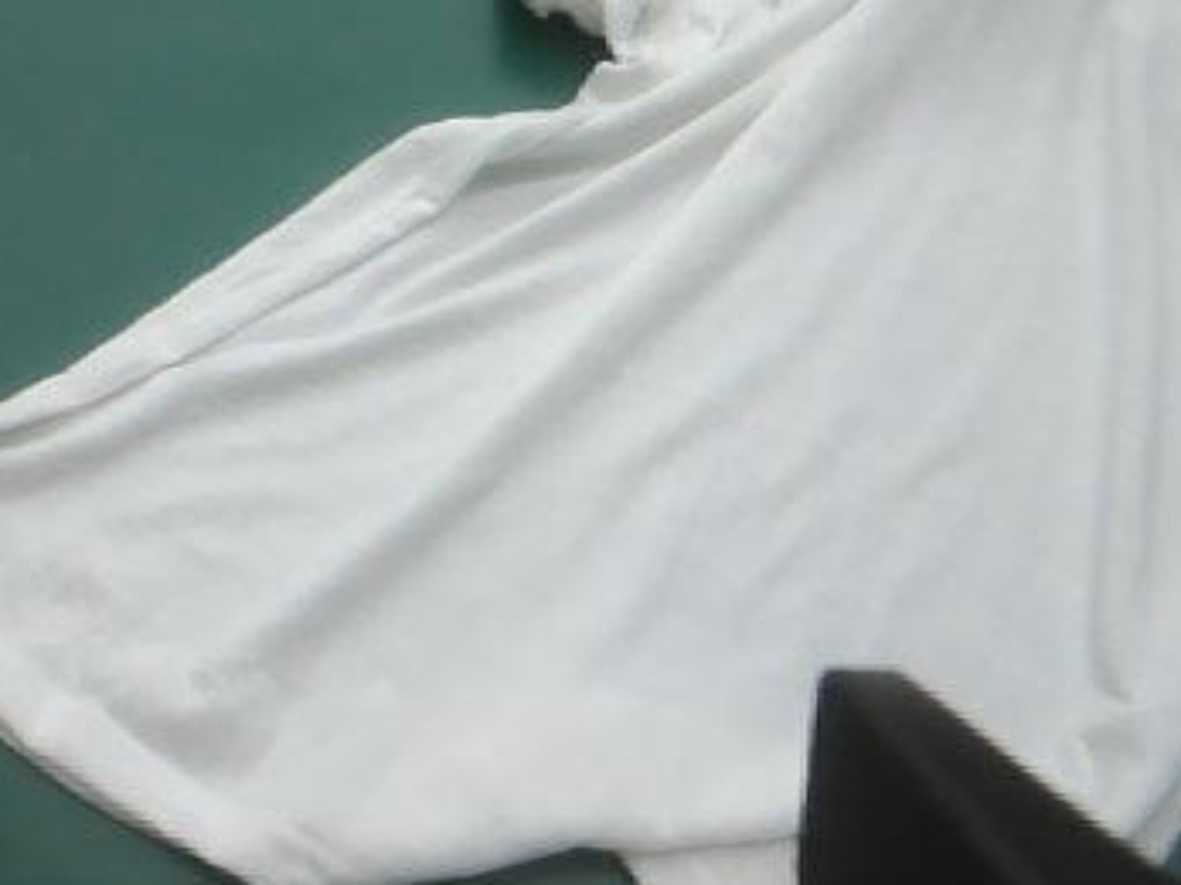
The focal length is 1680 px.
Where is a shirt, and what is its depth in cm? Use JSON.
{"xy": [794, 396], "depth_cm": 56.2}
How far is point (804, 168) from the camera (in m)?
0.609
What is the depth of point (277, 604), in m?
0.519
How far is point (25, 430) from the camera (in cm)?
55.4
